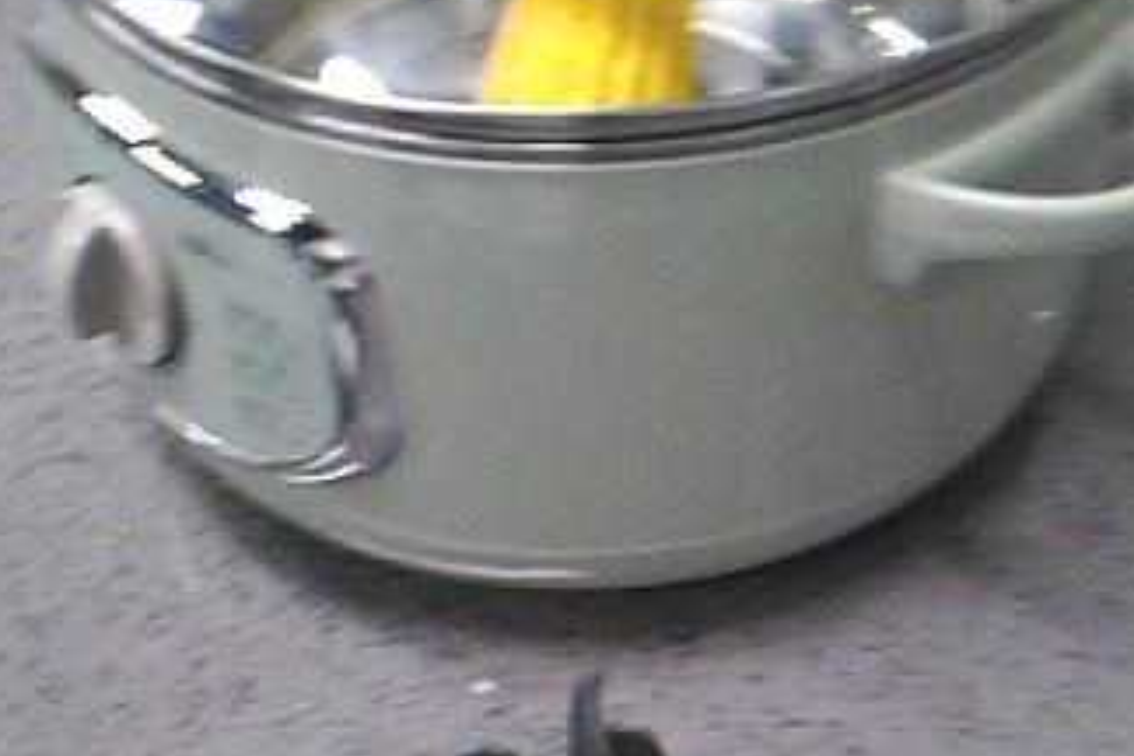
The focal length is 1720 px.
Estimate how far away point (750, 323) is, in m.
0.319
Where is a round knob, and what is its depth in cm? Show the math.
Location: (106, 274)
Opposite edges: (69, 194), (153, 363)
Span in pixels = √((153 - 69)² + (363 - 194)²) = 189 px
True span ≈ 3.8 cm
Distance = focal length × true span / span in pixels = 1720 × 3.8 / 189 = 34.6 cm
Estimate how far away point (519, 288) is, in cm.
31.0
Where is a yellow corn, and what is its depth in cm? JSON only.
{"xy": [596, 22], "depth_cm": 40.0}
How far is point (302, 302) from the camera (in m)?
0.319
